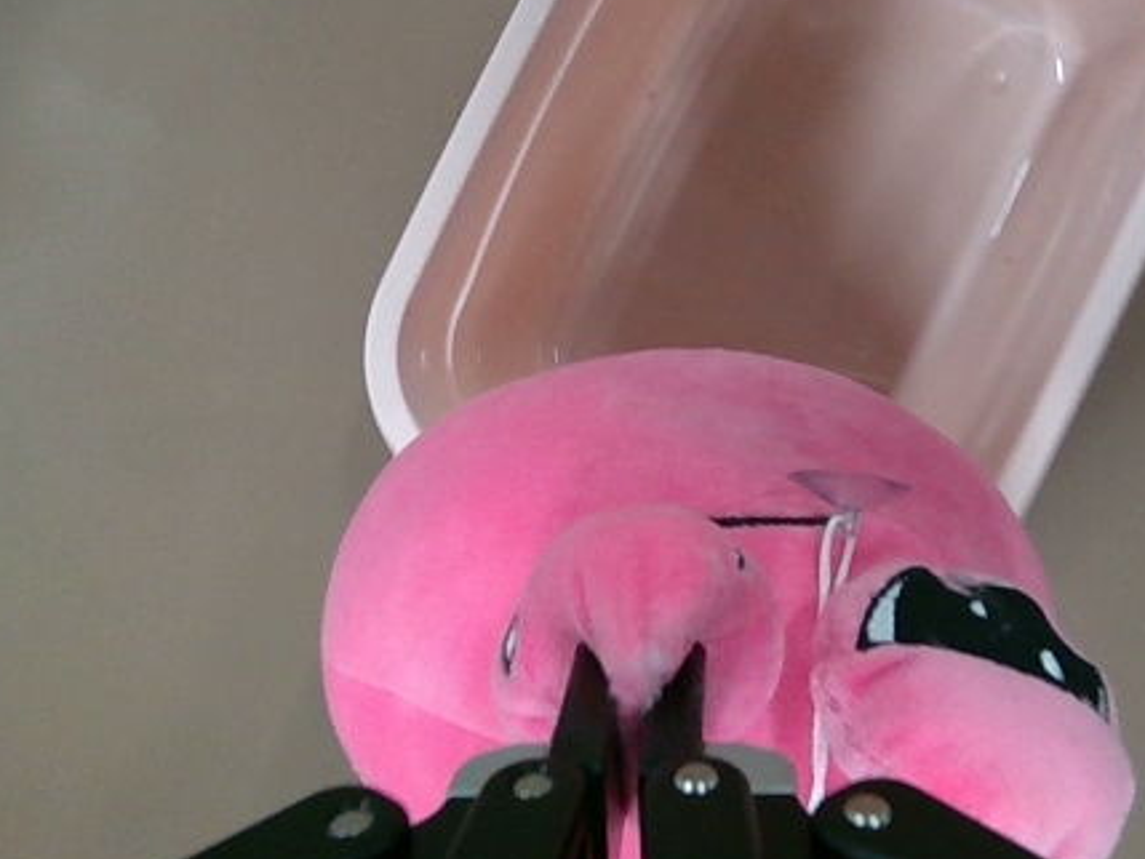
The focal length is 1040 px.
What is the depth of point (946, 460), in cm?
19.6
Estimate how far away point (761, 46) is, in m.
0.504
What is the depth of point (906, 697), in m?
0.151
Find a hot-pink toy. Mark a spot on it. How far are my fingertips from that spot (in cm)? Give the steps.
Where the fingertips would meet: pixel (640, 700), depth ≈ 16.4 cm
Hot-pink toy: pixel (652, 505), depth ≈ 16.6 cm
Forward = object depth - fingertip depth = 16.6 - 16.4 = 0.2 cm
Right of the fingertips ≈ 0.2 cm
Down from the fingertips ≈ -3.1 cm
Straight-line distance = √(forward² + right² + down²) = √(0.2² + 0.2² + (-3.1)²) = 3.1 cm
